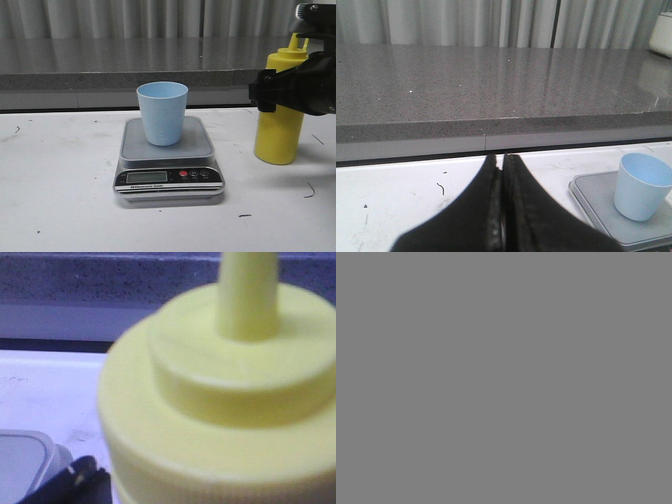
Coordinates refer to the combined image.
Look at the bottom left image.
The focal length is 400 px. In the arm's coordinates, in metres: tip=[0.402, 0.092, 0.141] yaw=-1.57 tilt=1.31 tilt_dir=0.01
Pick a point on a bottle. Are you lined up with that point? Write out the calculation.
Bottle: pixel (250, 398)
Where the gripper would land if lowered straight down: (237, 481)
Gap right in the image ≈ 0.004 m
Gap up in the image ≈ -0.029 m, ignoring height (the point only appears above the landing spot because of the viewpoint)
Image right, in the arm's axes = (cos(yaw), sin(yaw)) = (cos(-1.57), sin(-1.57)) = (0.001, -1.000)
Image up, in the arm's axes = (-sin(yaw), cos(yaw)) = (1.000, 0.001)
Move = gap right × image right + gap up × image up = 0.004 × (0.001, -1.000) + (-0.029) × (1.000, 0.001) = (-0.029, -0.004) m
New position = tip + move = (0.402, 0.092) + (-0.029, -0.004) = (0.373, 0.088) m
Distance to move = √((-0.029)² + (-0.004)²) = 0.029 m
Lined up (within 0.02 m)? 0.029 ≥ 0.02, so no
